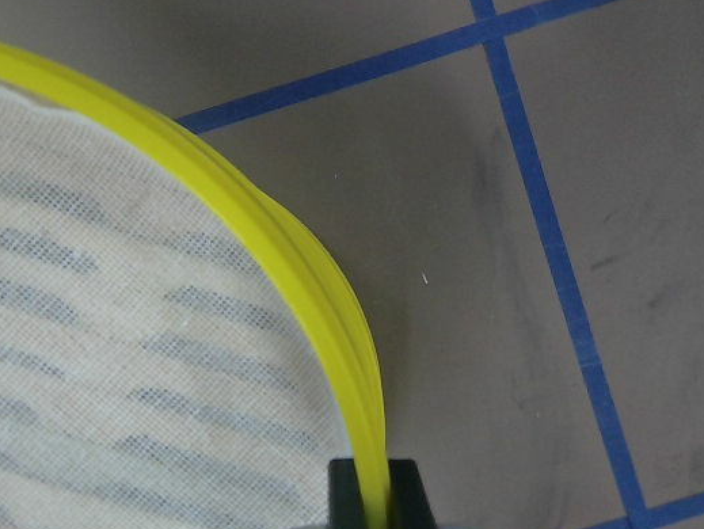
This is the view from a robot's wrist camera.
1. From where the camera sits, does the spot at [19, 351] lie nearer than the spot at [407, 33]? Return a boolean.
true
2. From where the camera sits, does the spot at [361, 326] lie nearer than the spot at [35, 389]? Return a boolean.
false
3. distance camera the spot at [440, 385]
29.2 centimeters
